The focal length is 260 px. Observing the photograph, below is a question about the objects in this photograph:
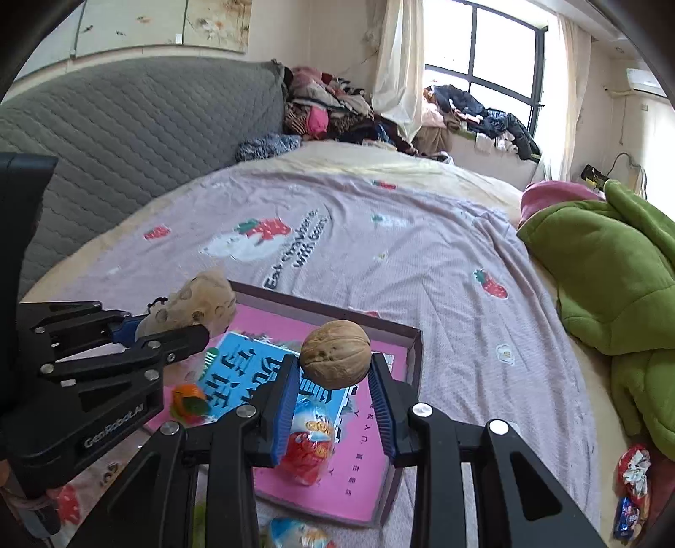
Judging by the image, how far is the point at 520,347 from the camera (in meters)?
0.30

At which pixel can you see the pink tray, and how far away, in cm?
[416, 350], 28.8 cm

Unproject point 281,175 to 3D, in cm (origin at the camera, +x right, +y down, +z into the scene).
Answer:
(-17.0, -37.9, 74.4)

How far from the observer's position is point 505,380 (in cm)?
26.9

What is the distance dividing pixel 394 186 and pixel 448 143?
74.31 inches

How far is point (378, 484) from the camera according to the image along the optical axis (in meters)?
0.19

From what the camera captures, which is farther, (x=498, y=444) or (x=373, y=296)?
(x=373, y=296)

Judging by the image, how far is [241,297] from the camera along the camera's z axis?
350 mm

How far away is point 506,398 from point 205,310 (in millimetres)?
329

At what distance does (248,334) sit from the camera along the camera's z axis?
314 mm

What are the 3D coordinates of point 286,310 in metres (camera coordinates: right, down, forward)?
(-0.064, 0.021, 0.338)

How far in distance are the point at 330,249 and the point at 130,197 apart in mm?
709

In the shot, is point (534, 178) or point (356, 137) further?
point (534, 178)

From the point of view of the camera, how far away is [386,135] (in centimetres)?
164.1

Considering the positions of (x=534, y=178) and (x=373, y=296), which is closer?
(x=373, y=296)

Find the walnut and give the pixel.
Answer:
(335, 353)

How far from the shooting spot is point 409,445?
0.220ft

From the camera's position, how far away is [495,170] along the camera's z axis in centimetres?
201.6

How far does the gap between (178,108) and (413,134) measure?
1844 millimetres
